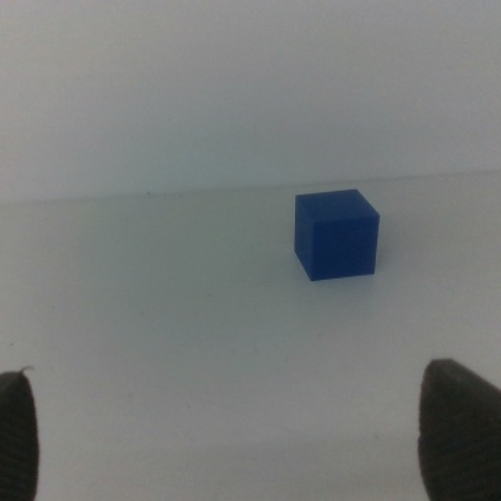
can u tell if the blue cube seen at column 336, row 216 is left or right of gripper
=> Right
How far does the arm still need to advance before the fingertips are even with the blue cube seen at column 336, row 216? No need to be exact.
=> 33cm
